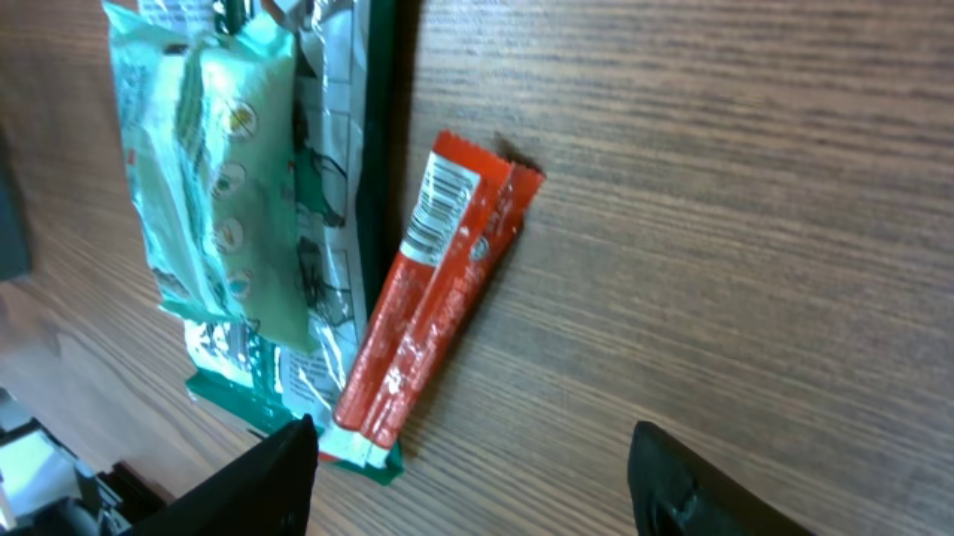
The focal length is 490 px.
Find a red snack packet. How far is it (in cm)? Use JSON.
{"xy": [479, 247], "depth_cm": 14.6}
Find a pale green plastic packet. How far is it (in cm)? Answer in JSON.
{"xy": [203, 84], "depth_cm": 14.4}
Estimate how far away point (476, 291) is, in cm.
15.6
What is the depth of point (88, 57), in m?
0.260
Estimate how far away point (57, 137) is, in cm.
31.0
